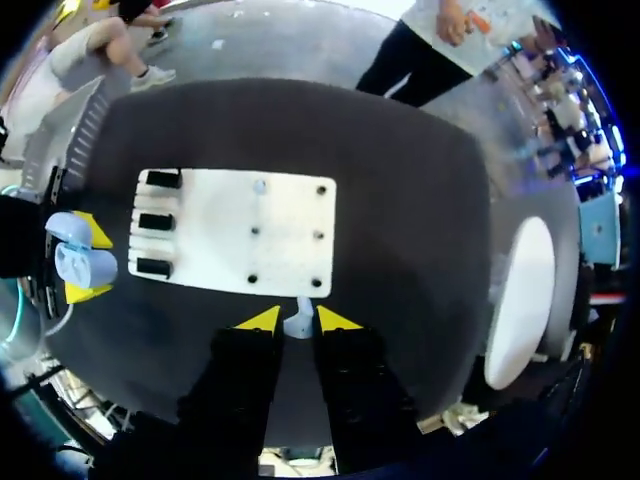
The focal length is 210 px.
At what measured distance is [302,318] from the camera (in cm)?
12.6

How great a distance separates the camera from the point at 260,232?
261 millimetres

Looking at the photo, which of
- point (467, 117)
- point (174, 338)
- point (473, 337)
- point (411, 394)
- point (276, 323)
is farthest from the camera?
point (467, 117)

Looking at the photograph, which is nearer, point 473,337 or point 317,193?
point 317,193

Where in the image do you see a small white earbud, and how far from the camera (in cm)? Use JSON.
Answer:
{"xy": [297, 324], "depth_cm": 12.6}

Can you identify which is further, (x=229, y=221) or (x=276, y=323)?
(x=229, y=221)

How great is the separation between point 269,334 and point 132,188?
1.055 ft

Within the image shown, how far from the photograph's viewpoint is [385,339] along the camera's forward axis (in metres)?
0.277

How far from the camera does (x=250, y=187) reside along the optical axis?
10.43 inches

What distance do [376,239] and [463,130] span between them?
34.0 cm

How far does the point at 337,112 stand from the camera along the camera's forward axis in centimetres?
29.6

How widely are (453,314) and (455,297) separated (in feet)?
0.106

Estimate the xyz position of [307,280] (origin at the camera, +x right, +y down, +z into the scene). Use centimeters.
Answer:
(0.0, 5.9, 26.3)

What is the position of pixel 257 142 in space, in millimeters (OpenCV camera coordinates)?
(-71, -130, 276)

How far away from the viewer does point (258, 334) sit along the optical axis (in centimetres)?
9.4

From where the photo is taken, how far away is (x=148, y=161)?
0.251m

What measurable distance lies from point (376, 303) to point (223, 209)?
245 millimetres

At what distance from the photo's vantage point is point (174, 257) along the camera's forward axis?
246mm
